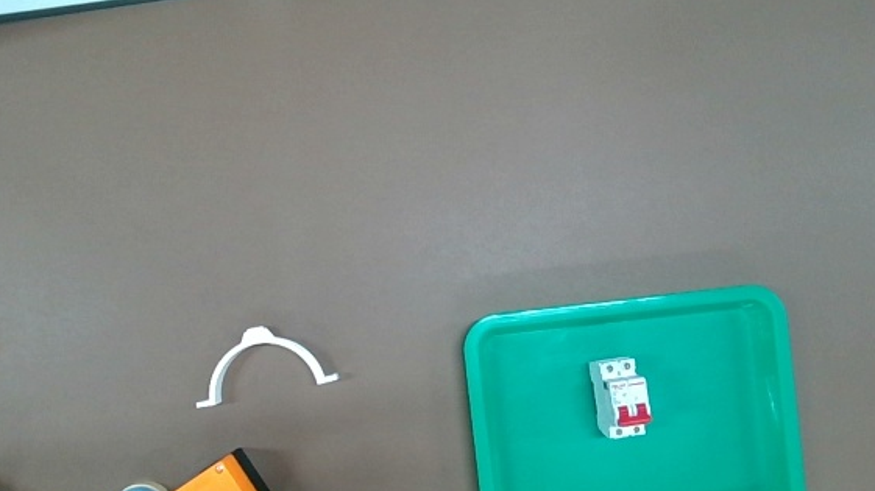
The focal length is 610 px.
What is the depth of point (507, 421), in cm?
64.8
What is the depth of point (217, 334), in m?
0.654
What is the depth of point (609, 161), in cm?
64.1
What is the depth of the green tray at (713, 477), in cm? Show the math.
Actual size ≈ 33.4 cm
Edges: (474, 445), (796, 408)
Size in the image = √((796 − 474)² + (445 − 408)²) = 324 px
Depth = focal length × actual size / size in the image = 610 × 33.4 / 324 = 62.9 cm
